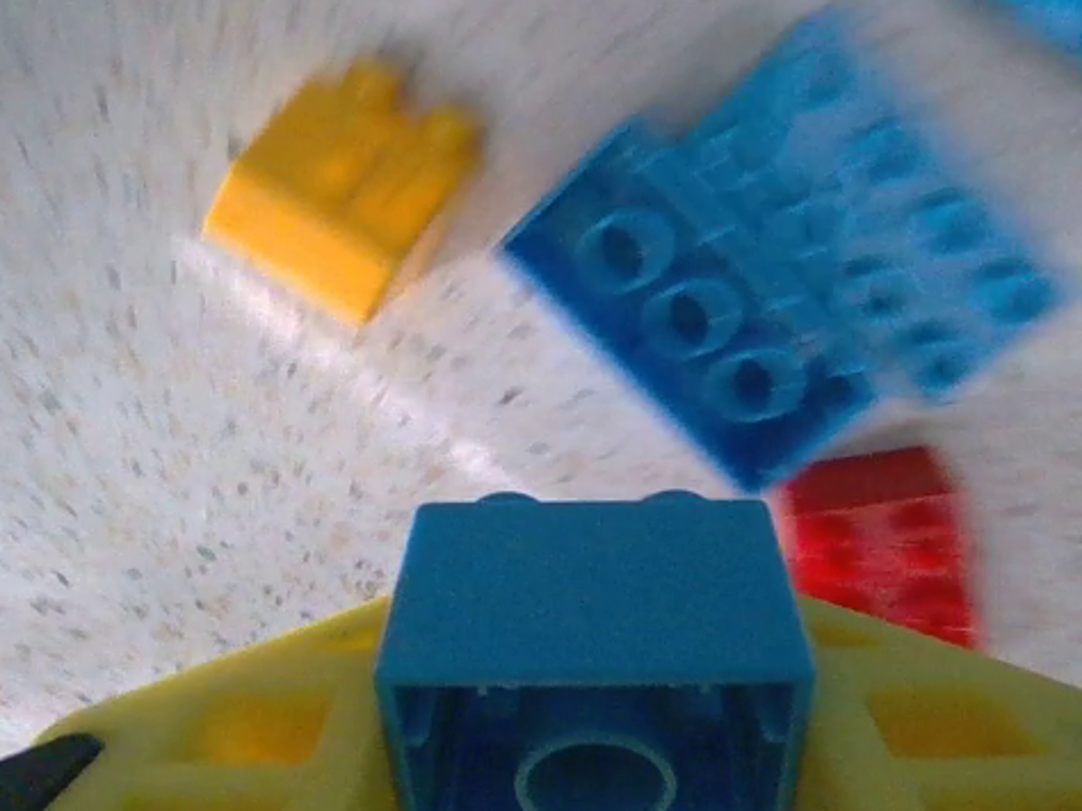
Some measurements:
If a pointer landed on the red lego seen at (875, 538) when it was meant for the yellow lego seen at (336, 199), which direction would correct it, right or left?
Answer: left
Measuring in pixels up from the bottom edge of the photo, is the red lego seen at (875, 538) at a greater height than the yellow lego seen at (336, 199)?
Answer: no
Which object has less sideways clearance from the picture's left border, the red lego seen at (875, 538) or the yellow lego seen at (336, 199)?
Answer: the yellow lego
